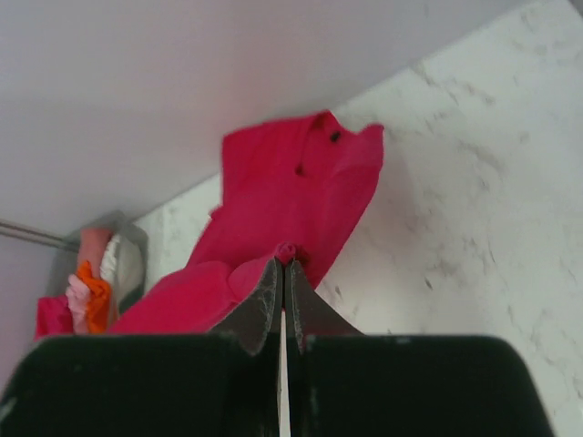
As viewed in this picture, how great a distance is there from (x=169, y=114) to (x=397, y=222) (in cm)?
41.3

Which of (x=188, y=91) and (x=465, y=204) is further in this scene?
(x=188, y=91)

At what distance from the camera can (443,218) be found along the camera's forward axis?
463 millimetres

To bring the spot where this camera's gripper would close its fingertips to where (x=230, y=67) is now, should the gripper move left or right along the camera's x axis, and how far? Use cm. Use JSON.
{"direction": "left", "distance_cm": 8.8}

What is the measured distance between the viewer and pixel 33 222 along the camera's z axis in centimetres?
86.0

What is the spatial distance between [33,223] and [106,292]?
0.311 meters

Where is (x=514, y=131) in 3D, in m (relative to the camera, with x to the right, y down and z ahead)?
(0.284, -0.111, 0.446)

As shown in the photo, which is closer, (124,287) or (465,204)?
(465,204)

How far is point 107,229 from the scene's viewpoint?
82.7cm

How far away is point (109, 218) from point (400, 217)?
0.681 metres

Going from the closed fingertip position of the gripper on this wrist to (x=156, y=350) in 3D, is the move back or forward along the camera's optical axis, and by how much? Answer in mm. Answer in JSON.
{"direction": "back", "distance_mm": 115}

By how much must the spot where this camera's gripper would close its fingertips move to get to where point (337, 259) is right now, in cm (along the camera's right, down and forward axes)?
(7.3, 4.0, 38.4)

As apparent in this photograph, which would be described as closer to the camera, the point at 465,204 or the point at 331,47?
the point at 465,204

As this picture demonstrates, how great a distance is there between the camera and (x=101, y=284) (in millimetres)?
745

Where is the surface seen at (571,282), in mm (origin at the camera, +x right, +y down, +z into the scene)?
(293, 66, 366)

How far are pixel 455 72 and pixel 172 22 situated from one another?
1.323 feet

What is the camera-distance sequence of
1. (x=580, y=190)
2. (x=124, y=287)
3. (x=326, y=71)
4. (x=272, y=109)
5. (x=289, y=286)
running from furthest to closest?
(x=124, y=287), (x=272, y=109), (x=326, y=71), (x=580, y=190), (x=289, y=286)

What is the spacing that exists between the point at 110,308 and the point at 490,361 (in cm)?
81.4

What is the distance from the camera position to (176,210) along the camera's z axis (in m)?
0.815

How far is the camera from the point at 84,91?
538mm

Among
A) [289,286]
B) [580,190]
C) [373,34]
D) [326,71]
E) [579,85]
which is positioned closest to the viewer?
[289,286]

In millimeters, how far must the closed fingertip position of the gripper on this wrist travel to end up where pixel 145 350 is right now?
116

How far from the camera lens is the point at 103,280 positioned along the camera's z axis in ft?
2.497

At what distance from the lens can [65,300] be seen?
2.521 ft

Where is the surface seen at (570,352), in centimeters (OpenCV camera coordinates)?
(27.9, 13.3, 35.0)

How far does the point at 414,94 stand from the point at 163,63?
1.247 feet

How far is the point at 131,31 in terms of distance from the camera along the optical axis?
0.464 meters
